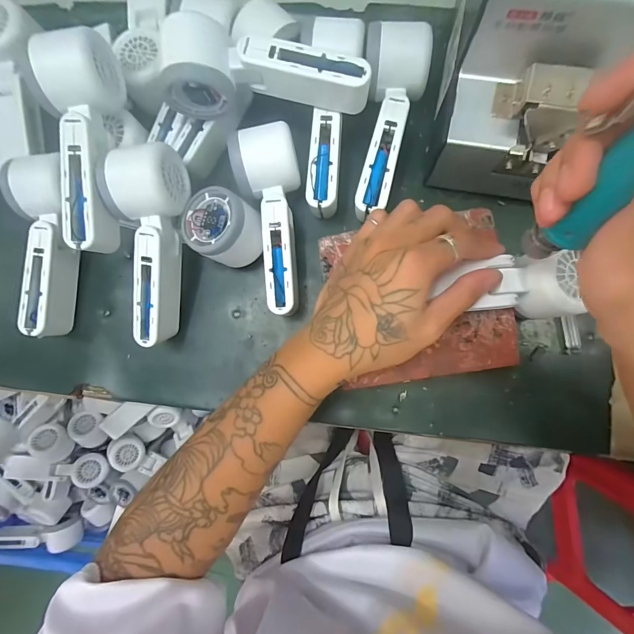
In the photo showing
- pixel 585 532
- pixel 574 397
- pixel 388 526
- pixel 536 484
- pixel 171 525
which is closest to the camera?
pixel 171 525

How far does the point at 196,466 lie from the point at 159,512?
4.1 centimetres

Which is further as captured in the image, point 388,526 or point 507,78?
point 388,526

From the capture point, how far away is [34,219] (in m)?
0.34

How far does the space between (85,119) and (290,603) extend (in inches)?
16.28

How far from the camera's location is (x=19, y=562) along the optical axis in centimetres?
72.7

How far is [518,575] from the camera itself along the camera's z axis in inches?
15.62

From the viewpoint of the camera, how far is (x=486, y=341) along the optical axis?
294mm

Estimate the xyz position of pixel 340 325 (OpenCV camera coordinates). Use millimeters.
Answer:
(16, 6, 251)

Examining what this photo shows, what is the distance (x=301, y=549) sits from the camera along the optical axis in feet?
1.34

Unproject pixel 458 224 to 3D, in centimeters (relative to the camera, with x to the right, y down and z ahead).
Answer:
(9.9, -6.5, 26.1)

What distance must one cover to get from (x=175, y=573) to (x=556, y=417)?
12.95 inches

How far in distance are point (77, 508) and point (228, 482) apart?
0.67m

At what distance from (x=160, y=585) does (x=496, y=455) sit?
1.267ft

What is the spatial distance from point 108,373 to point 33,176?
200 millimetres

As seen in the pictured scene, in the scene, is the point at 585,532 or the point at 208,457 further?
the point at 585,532

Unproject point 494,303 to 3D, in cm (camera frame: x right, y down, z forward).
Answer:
(13.3, -1.0, 27.7)

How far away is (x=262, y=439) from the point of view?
0.855 feet

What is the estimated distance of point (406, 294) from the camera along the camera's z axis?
0.767ft

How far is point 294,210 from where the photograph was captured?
1.151 ft

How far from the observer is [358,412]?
13.53 inches

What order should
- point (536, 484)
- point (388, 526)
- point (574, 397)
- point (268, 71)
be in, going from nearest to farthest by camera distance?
point (268, 71)
point (574, 397)
point (388, 526)
point (536, 484)
